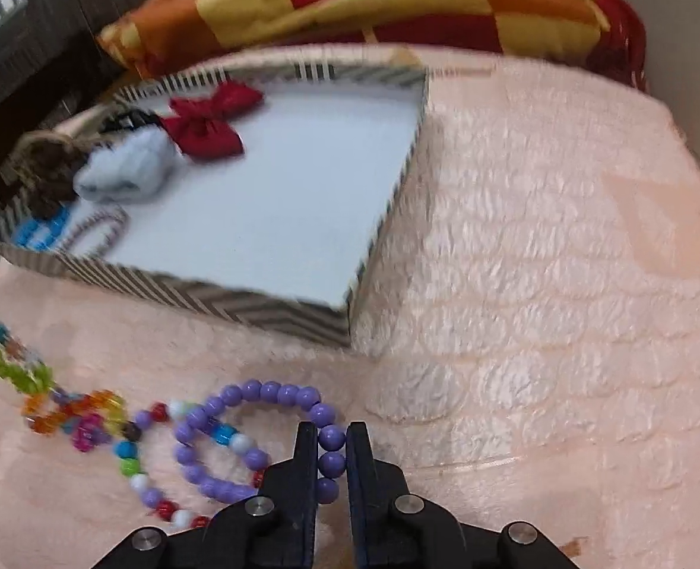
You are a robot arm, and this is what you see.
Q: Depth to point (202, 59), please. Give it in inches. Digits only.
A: 13.5
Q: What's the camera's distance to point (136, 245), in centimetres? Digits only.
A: 20.8
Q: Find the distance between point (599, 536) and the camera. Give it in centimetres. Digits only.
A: 10.1
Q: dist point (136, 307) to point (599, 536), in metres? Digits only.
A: 0.258
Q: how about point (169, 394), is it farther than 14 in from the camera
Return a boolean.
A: false
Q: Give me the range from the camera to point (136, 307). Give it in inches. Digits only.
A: 7.1
